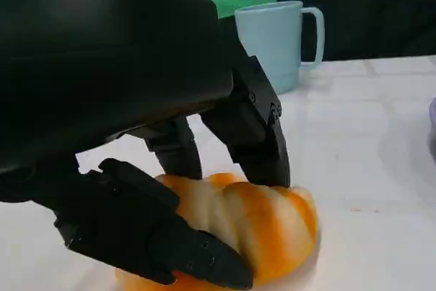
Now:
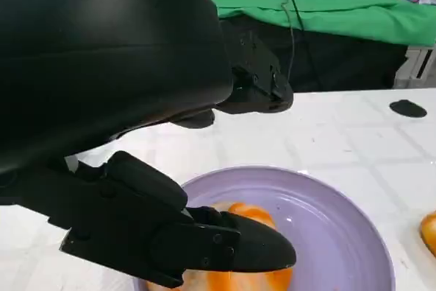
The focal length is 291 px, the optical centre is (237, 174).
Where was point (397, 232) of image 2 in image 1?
out of view
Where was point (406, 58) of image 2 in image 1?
out of view
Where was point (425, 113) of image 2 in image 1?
out of view
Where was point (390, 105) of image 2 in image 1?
out of view
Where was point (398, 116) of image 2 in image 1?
out of view
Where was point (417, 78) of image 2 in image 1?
out of view
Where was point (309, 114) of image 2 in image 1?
out of view
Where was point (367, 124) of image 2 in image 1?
out of view
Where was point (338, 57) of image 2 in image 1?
out of view
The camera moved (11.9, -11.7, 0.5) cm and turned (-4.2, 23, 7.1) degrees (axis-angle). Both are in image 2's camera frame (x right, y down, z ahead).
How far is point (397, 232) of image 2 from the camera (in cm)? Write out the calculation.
In image 1: out of view, so can't triangulate
Depth by eye ~ 28.4 cm
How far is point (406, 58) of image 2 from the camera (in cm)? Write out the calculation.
In image 1: out of view, so can't triangulate
Depth by eye ~ 67.5 cm
